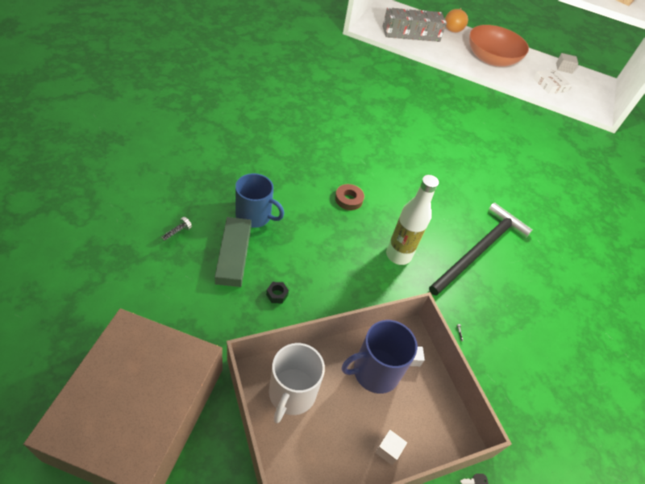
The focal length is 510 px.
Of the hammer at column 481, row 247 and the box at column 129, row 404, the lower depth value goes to the box.
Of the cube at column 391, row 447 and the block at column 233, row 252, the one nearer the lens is the cube.
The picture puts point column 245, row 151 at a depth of 1.27 m.
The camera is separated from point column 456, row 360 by 0.93 m.
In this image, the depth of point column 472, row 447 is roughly 0.88 m.
